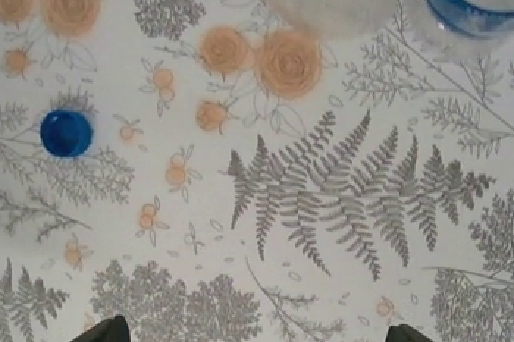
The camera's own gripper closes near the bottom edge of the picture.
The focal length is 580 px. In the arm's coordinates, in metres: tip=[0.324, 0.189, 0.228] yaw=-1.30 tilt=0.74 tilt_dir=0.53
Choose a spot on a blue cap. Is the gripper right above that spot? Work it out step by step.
Blue cap: pixel (65, 129)
Where the gripper would land: (342, 236)
Error right in the picture ≈ -0.182 m
Error up in the picture ≈ 0.067 m
Picture right, in the arm's axes = (cos(yaw), sin(yaw)) = (cos(-1.30), sin(-1.30)) = (0.267, -0.964)
Picture up, in the arm's axes = (-sin(yaw), cos(yaw)) = (0.964, 0.267)
Move = error right · picture right + error up · picture up = -0.182 · (0.267, -0.964) + 0.067 · (0.964, 0.267) = (0.016, 0.193) m
New position = tip + move = (0.324, 0.189) + (0.016, 0.193) = (0.340, 0.382) m
Distance to move = √(0.016² + 0.193²) = 0.194 m
Lined up (within 0.02 m)? 0.194 ≥ 0.02, so no
